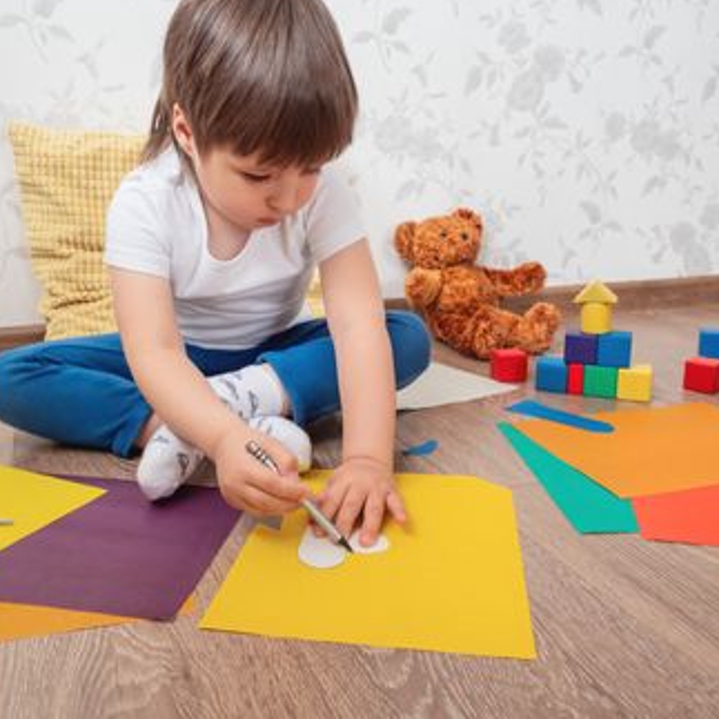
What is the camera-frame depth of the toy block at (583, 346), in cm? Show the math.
Opposite edges: (563, 348), (598, 348)
Physical size across the line of sight ≈ 5.1 cm
Apparent size = 598 − 563 = 35 px
Focal length ≈ 770 px
Depth = focal length × physical size ÷ apparent size = 770 × 5.1 ÷ 35 = 112.2 cm
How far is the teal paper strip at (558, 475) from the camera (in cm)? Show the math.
Opposite edges: (499, 431), (635, 519)
Physical size across the line of sight ≈ 15.8 cm
Apparent size = √((635 − 499)² + (519 − 431)²) = 162 px
Depth = focal length × physical size ÷ apparent size = 770 × 15.8 ÷ 162 = 75.1 cm
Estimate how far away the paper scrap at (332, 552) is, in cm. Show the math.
Opposite edges: (300, 538), (387, 550)
Physical size across the line of sight ≈ 7.2 cm
Apparent size = √((387 − 300)² + (550 − 538)²) = 88 px
Depth = focal length × physical size ÷ apparent size = 770 × 7.2 ÷ 88 = 63.0 cm
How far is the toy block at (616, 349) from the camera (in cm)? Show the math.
Opposite edges: (614, 331), (614, 367)
Physical size across the line of sight ≈ 5.3 cm
Apparent size = 367 − 331 = 36 px
Depth = focal length × physical size ÷ apparent size = 770 × 5.3 ÷ 36 = 113.4 cm
